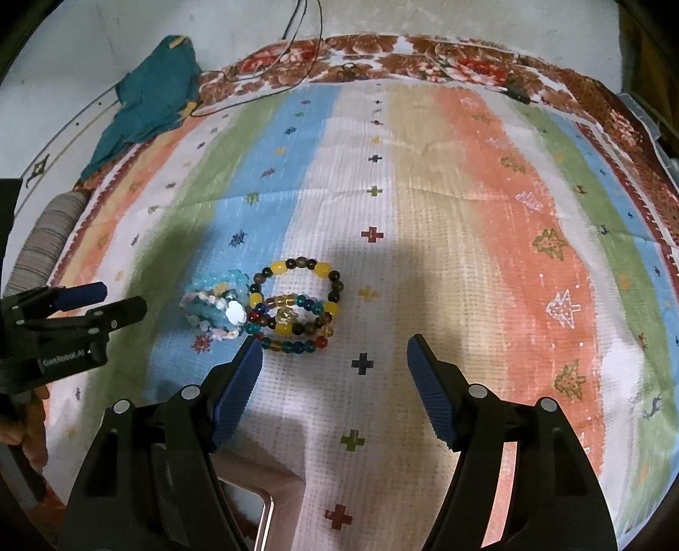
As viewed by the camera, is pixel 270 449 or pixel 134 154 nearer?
pixel 270 449

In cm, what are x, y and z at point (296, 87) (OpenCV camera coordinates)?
(-10.4, -46.2, 50.6)

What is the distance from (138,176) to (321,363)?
0.558 metres

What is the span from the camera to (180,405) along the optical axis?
0.209 feet

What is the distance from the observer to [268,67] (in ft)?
1.984

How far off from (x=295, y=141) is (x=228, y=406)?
0.373 m

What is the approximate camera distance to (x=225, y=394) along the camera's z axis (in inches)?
2.90

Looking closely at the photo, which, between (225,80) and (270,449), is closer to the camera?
(270,449)

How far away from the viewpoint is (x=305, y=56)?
603mm

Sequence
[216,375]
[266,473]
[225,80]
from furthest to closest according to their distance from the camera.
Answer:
[225,80] → [266,473] → [216,375]

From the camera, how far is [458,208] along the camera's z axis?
0.787 feet

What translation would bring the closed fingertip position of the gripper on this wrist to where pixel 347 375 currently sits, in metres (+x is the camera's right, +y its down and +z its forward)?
(0.005, 0.034, 0.049)

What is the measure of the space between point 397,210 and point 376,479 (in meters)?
0.232

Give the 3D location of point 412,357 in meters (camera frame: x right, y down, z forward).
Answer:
(0.032, 0.036, 0.109)

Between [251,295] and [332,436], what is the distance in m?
0.138

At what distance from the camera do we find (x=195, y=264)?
0.256m

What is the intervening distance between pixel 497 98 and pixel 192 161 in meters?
0.641

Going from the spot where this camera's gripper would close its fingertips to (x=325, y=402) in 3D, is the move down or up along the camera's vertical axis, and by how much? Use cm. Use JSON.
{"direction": "down", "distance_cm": 5.3}

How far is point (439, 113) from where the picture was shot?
360mm

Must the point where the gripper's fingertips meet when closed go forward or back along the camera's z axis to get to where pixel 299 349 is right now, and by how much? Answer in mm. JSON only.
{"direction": "forward", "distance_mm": 62}

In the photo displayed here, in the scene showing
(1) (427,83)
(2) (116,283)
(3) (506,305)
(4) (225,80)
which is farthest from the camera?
(4) (225,80)

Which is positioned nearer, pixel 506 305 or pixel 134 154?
pixel 506 305

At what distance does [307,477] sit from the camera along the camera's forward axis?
14.0cm

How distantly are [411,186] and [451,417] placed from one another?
246 mm

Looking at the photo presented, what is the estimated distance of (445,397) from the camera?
0.239 ft

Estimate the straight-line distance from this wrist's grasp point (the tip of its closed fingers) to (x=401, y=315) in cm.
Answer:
8.1

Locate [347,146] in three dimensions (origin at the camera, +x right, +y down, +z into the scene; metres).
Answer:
(0.011, -0.178, 0.323)
